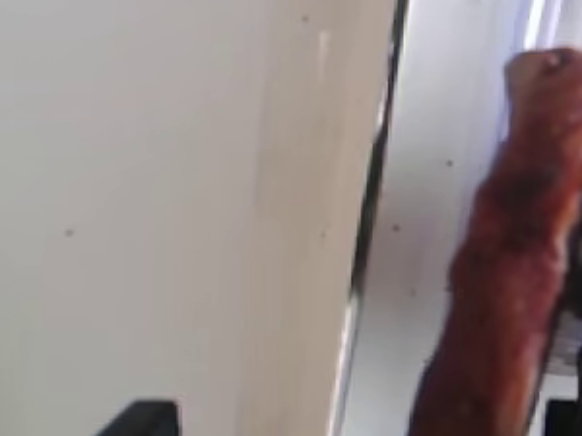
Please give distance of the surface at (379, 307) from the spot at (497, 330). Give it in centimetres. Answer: 9.3
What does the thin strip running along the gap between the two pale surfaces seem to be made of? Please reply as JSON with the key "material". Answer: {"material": "shiny metal, by the look of it"}
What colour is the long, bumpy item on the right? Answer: Reddish brown
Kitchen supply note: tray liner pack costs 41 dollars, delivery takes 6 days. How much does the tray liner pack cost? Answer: 41 dollars
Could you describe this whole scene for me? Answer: This is a blurry close-up of pale, smooth surfaces dotted with small dark specks, split by a dark, narrow gap with a shiny edge. A long, bumpy item that looks like cooked meat stretches along the right side. Dark shapes, probably the gripper's tips, poke in at the bottom edge.
